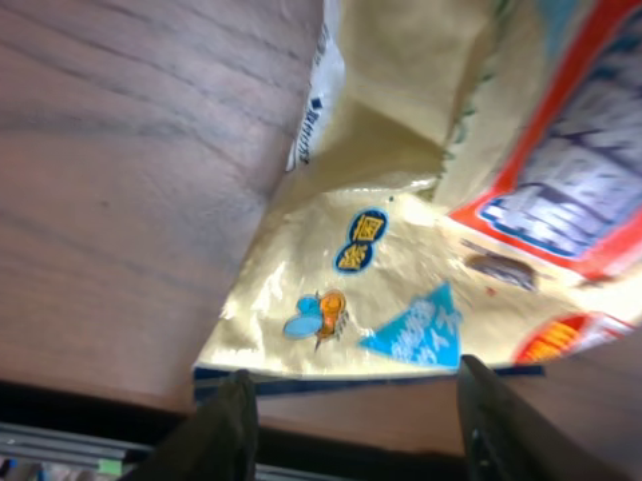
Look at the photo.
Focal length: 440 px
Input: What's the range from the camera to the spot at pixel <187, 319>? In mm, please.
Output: The spot at pixel <187, 319> has a depth from the camera of 199 mm.
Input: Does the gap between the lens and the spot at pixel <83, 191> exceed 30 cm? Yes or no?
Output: No.
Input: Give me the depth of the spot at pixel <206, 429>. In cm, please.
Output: From the viewpoint of this photo, the spot at pixel <206, 429> is 6.8 cm away.
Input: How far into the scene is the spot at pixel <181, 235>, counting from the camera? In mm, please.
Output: Along the camera's viewing axis, the spot at pixel <181, 235> is 162 mm out.
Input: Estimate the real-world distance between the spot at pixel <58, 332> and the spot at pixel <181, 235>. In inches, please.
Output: A straight line from the spot at pixel <58, 332> to the spot at pixel <181, 235> would be 4.0 in long.
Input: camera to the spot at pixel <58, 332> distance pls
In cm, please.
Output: The camera sees the spot at pixel <58, 332> at a depth of 21.4 cm.
